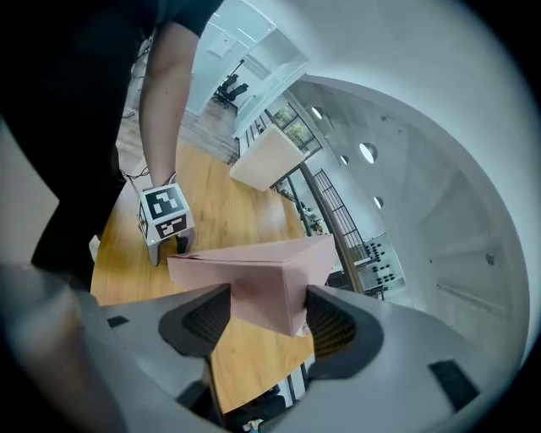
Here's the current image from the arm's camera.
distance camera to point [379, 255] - 5.46m
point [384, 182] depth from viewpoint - 4.28m
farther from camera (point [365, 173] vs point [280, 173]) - point [365, 173]
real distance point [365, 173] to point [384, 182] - 1.10m
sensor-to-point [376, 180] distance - 4.65m
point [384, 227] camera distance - 4.80m
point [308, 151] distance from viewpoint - 6.89m
